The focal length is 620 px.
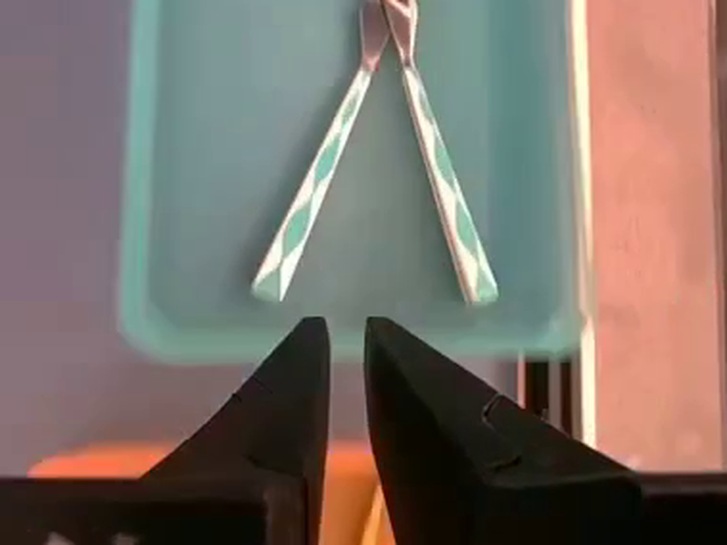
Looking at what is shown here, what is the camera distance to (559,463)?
65 mm

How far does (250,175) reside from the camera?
29.1cm

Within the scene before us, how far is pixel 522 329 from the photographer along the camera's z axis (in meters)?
0.321

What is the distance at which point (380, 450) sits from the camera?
0.096 meters

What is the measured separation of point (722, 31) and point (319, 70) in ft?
5.115

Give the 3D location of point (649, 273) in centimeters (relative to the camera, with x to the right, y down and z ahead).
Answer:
(60.1, 0.0, 138.9)

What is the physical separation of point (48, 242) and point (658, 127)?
1442 mm

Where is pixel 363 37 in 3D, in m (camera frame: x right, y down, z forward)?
(-0.001, -0.119, 0.314)

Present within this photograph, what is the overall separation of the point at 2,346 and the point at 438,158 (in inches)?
8.65

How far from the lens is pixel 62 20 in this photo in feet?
0.878

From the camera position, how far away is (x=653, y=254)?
1.396 metres

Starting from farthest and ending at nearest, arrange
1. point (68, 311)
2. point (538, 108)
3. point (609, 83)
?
point (609, 83)
point (538, 108)
point (68, 311)

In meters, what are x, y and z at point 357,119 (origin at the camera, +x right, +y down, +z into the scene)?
(-0.004, -0.077, 0.312)

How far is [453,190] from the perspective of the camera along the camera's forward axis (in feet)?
1.035

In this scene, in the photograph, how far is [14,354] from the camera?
25.2 cm

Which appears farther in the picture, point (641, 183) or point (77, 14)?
point (641, 183)

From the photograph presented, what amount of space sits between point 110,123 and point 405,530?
0.244 meters

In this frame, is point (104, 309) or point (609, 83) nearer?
point (104, 309)

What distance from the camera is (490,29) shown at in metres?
0.332

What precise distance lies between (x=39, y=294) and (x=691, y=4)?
165.7 centimetres

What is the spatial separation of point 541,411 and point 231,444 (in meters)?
0.280

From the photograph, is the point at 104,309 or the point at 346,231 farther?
the point at 346,231

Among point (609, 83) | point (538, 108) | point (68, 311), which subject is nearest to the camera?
point (68, 311)
